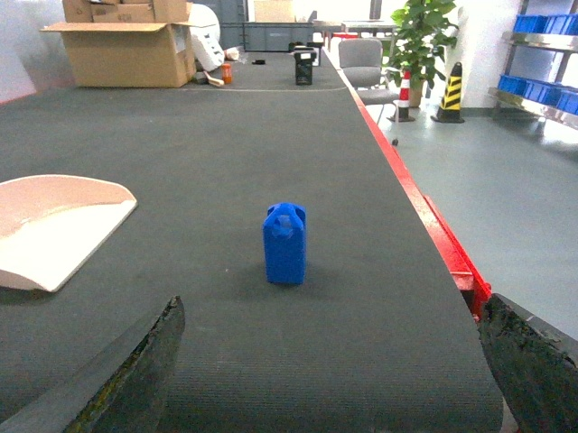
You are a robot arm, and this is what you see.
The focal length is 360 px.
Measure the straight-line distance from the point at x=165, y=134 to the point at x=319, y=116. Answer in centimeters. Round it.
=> 47
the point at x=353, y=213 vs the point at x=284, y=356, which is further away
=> point at x=353, y=213
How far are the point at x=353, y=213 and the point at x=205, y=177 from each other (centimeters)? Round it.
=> 32
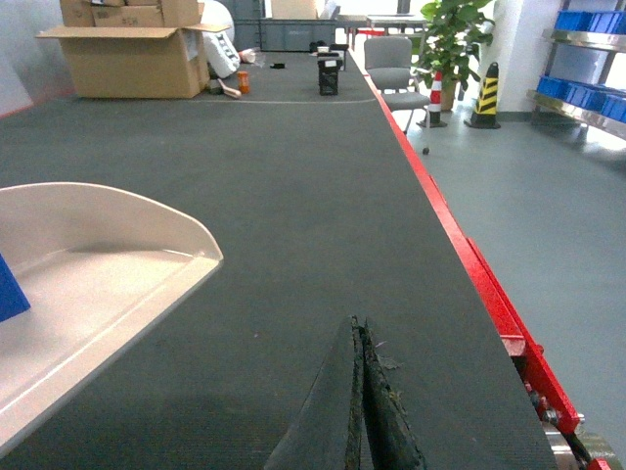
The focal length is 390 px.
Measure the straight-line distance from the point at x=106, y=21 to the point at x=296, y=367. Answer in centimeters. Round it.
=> 158
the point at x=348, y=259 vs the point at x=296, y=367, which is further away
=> point at x=348, y=259
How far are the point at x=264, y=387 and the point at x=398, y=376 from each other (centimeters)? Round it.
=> 34
